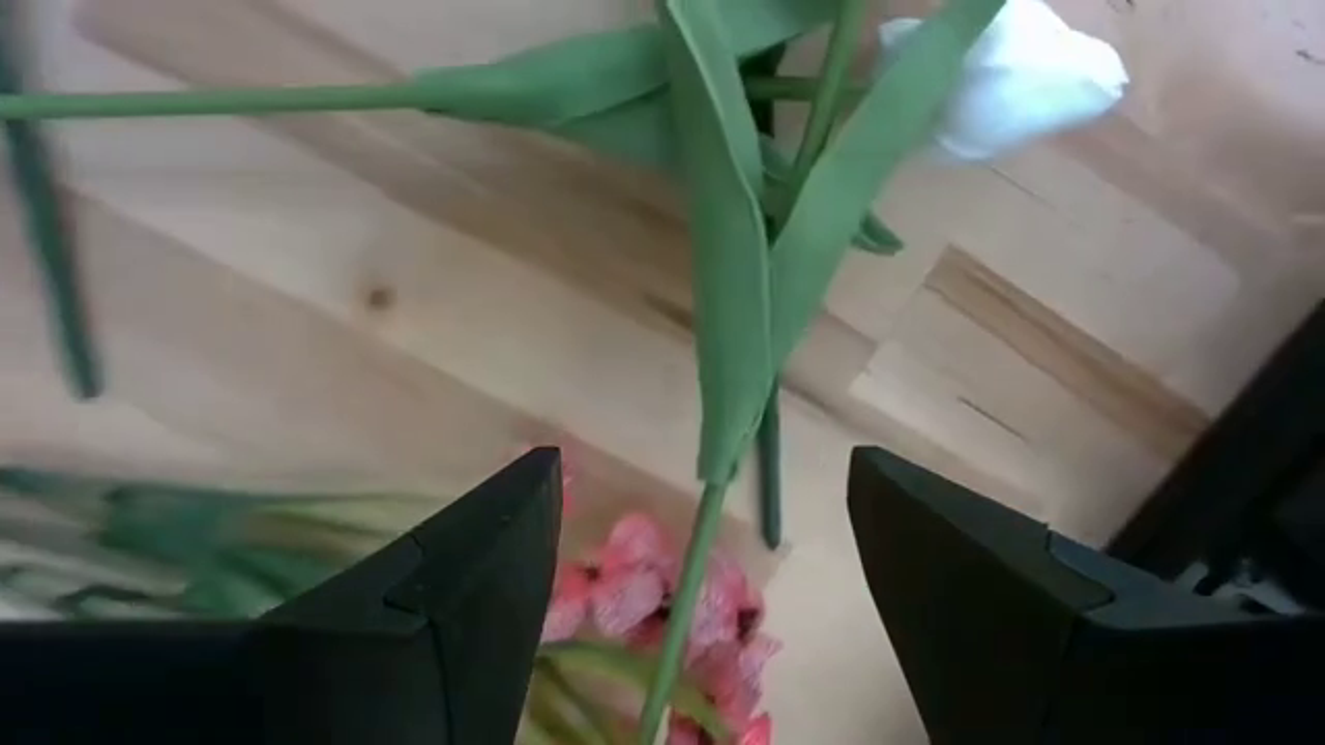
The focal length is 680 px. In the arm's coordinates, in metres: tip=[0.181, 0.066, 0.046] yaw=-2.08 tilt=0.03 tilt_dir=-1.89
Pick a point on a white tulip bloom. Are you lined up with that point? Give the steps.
White tulip bloom: at (1042, 83)
Going straight down, the gripper lands at: (711, 427)
Gap right in the image ~ 0.062 m
Gap up in the image ~ 0.062 m
Image right, in the arm's axes = (cos(yaw), sin(yaw)) = (cos(-2.08), sin(-2.08)) = (-0.487, -0.873)
Image up, in the arm's axes = (-sin(yaw), cos(yaw)) = (0.873, -0.487)
Move = gap right * image right + gap up * image up = 0.062 * (-0.487, -0.873) + 0.062 * (0.873, -0.487) = (0.024, -0.084) m
Goal = tip + move = (0.181, 0.066) + (0.024, -0.084) = (0.205, -0.018) m
Distance to move = sqrt(0.024**2 + (-0.084)**2) = 0.087 m
Lined up (within 0.02 m)? 0.087 >= 0.02, so no
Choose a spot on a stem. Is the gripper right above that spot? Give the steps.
Stem: at (228, 102)
Going straight down, the gripper lands at: (711, 427)
Gap right in the image ~ -0.098 m
Gap up in the image ~ 0.058 m
Image right, in the arm's axes = (cos(yaw), sin(yaw)) = (cos(-2.08), sin(-2.08)) = (-0.487, -0.873)
Image up, in the arm's axes = (-sin(yaw), cos(yaw)) = (0.873, -0.487)
Move = gap right * image right + gap up * image up = -0.098 * (-0.487, -0.873) + 0.058 * (0.873, -0.487) = (0.098, 0.057) m
Goal = tip + move = (0.181, 0.066) + (0.098, 0.057) = (0.279, 0.123) m
Distance to move = sqrt(0.098**2 + 0.057**2) = 0.113 m
Lined up (within 0.02 m)? 0.113 >= 0.02, so no
